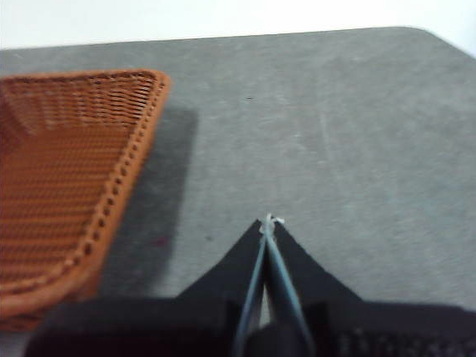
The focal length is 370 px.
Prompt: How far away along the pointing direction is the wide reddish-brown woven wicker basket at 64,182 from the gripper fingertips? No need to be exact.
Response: approximately 7 in

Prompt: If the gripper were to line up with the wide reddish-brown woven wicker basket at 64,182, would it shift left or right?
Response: left

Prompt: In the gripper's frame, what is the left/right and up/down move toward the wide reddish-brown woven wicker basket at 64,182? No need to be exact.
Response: left by 7 in, down by 3 in

